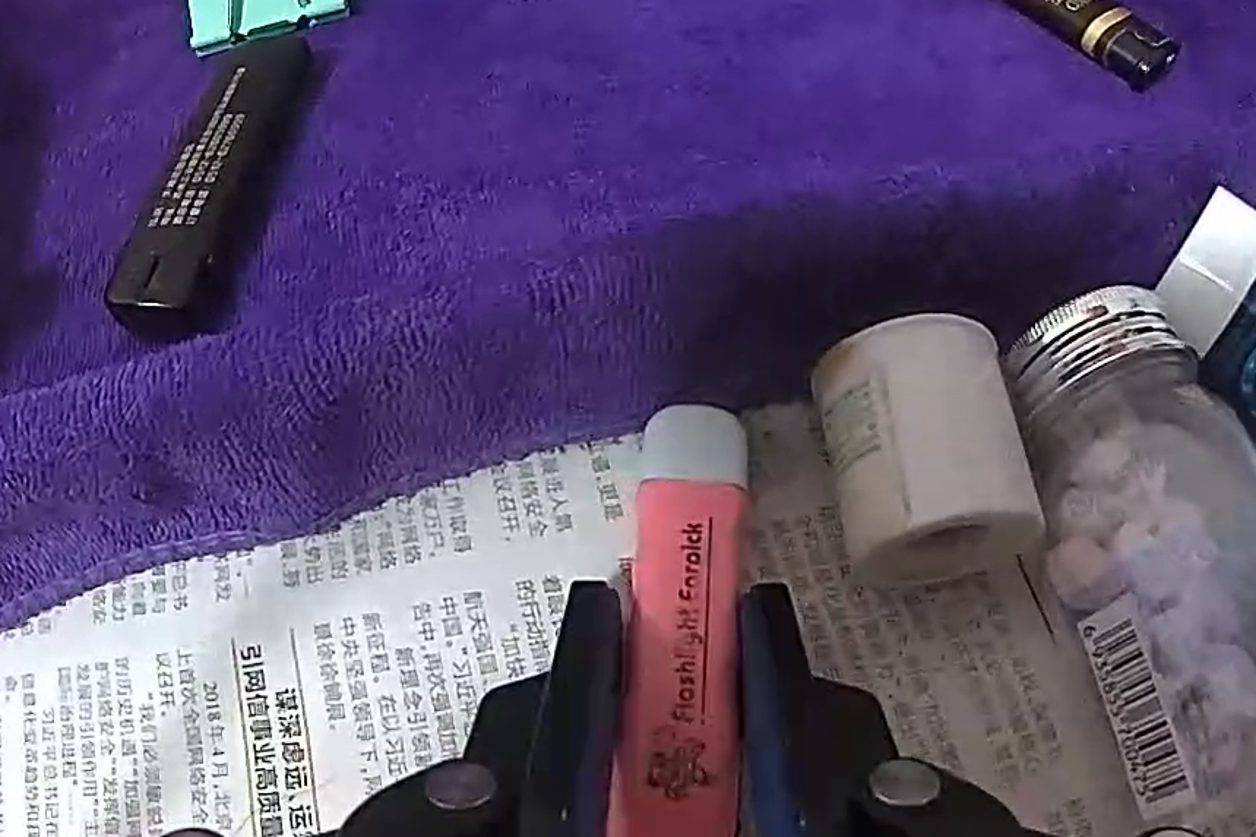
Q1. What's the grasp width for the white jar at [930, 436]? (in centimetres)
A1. 2.7 cm

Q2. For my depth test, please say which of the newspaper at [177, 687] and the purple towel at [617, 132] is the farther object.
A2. the purple towel

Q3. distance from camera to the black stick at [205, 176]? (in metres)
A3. 0.154 m

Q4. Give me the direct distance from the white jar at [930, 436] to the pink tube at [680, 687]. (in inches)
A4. 1.8 in

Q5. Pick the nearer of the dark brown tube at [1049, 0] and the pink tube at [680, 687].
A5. the pink tube

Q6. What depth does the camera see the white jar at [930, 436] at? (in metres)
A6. 0.115 m

